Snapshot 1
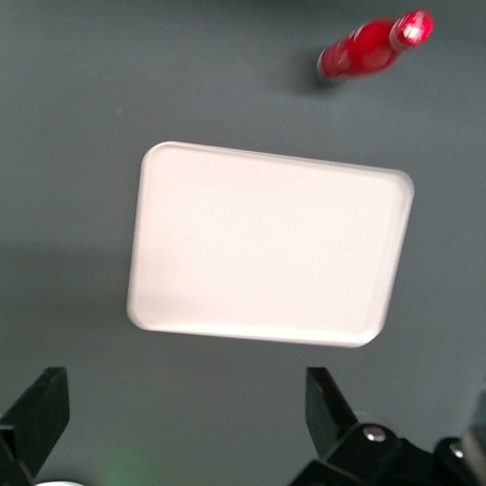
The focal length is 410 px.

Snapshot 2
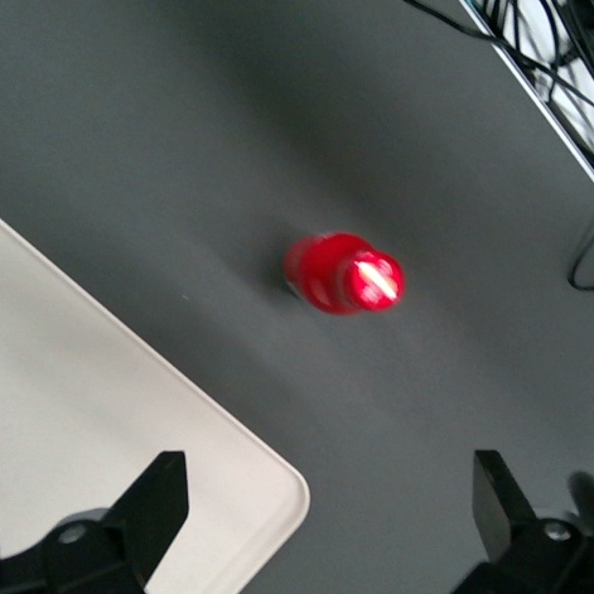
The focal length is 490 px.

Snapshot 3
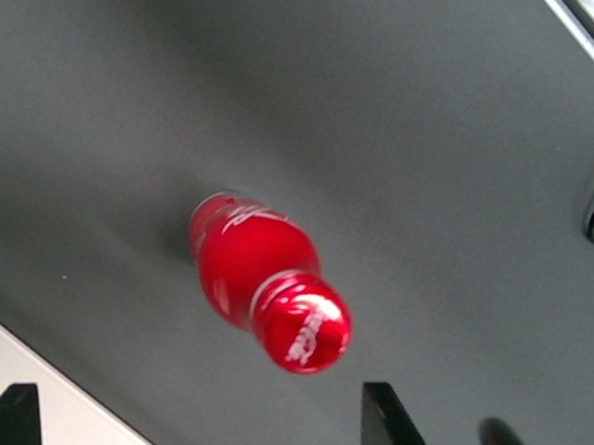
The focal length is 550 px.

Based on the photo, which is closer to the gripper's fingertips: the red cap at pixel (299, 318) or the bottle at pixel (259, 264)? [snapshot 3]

the red cap

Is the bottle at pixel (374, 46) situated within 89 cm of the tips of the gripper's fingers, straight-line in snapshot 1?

yes

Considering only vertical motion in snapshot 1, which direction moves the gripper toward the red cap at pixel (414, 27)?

up

